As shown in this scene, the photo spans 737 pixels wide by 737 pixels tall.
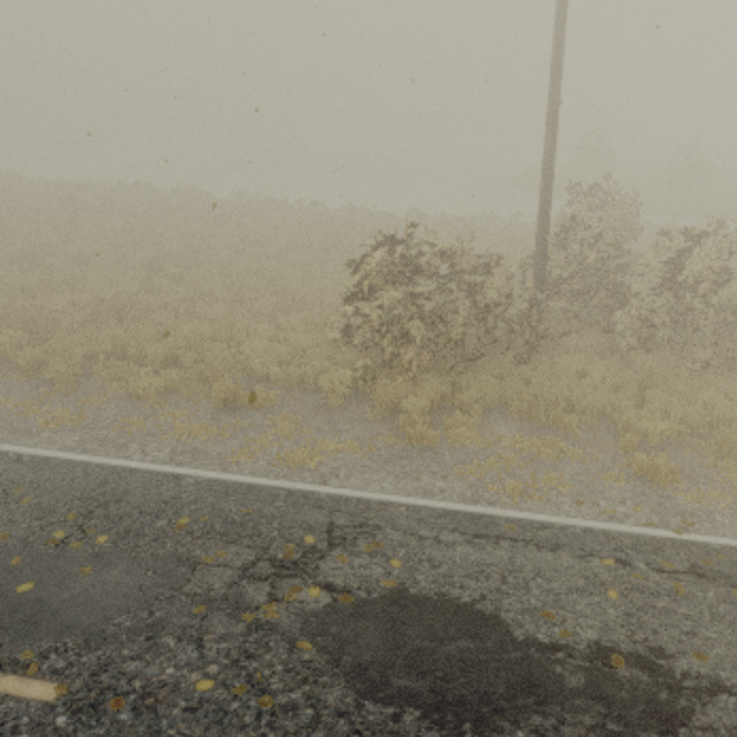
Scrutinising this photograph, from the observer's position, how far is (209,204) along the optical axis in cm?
2702

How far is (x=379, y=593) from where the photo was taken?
7.27 m

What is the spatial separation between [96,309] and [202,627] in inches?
412

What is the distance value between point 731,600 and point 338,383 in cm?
674

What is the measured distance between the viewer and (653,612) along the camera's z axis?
6811 mm

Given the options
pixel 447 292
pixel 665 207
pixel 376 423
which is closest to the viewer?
pixel 376 423

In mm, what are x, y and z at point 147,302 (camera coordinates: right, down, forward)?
(-4752, -1471, 15691)

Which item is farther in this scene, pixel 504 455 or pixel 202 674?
pixel 504 455

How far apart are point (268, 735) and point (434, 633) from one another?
5.77ft

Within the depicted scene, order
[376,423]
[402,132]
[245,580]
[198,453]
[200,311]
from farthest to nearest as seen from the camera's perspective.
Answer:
[402,132] > [200,311] > [376,423] > [198,453] > [245,580]

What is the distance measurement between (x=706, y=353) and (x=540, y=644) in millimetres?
8849

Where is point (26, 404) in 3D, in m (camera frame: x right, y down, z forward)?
(-5.55, 0.58, 12.08)

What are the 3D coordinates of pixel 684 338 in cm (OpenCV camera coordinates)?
(648, -61, 1314)

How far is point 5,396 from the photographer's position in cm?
1245

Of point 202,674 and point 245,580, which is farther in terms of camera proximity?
point 245,580

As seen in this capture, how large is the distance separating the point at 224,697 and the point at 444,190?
31638 mm

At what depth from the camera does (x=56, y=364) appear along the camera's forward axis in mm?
12907

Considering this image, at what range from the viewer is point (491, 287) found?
1231 cm

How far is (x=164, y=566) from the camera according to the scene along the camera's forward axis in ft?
25.7

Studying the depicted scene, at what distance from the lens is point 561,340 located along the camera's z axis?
13.9m

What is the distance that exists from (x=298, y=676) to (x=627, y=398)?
7.71 meters

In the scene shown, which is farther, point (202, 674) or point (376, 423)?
point (376, 423)

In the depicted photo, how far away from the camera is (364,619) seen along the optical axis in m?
6.93
